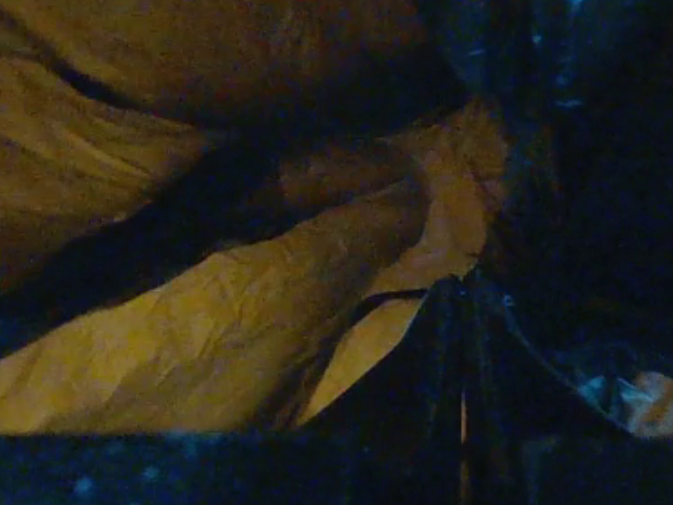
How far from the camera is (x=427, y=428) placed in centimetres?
8.0

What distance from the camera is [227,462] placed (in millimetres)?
35

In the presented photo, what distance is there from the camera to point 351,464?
3.7cm

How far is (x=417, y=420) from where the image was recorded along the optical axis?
0.269 ft

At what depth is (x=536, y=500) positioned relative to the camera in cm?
3.2

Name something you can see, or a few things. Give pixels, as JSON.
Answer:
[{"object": "orange bin wall", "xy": [161, 350]}]
